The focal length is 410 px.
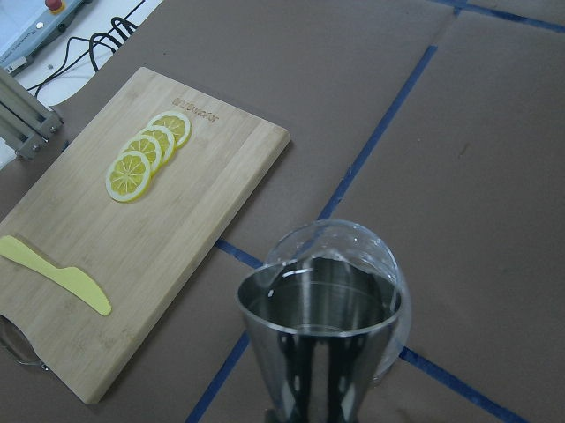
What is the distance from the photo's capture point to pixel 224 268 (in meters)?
0.411

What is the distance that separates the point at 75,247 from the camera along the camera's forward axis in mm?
441

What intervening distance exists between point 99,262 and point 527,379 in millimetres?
403

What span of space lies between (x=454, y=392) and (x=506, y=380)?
0.135 ft

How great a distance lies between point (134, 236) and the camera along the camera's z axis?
0.431m

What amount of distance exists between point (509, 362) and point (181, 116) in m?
0.415

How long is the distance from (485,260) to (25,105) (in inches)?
21.04

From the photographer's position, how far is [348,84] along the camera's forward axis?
0.478 metres

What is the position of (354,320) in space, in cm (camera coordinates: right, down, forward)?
(3.6, 5.3, 20.5)

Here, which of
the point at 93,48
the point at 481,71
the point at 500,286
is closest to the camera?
the point at 500,286

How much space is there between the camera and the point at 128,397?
1.234 ft

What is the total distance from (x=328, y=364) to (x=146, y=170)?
0.350 meters

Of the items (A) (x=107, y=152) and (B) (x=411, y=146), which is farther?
(A) (x=107, y=152)

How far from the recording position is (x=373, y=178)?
1.377 ft

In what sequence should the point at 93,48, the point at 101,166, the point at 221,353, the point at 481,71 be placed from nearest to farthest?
the point at 221,353 → the point at 481,71 → the point at 101,166 → the point at 93,48

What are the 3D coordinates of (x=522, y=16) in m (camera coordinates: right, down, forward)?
(0.274, -0.227, 0.467)

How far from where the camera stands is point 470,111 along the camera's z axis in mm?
429

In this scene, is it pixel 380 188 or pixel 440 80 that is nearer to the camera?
pixel 380 188

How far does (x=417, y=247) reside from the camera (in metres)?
0.380

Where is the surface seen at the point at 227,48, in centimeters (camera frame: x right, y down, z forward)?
(-7.4, -22.2, 54.7)

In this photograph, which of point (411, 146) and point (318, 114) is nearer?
point (411, 146)

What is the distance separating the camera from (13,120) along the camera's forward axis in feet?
1.596

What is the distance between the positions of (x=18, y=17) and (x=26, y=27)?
5.3 centimetres
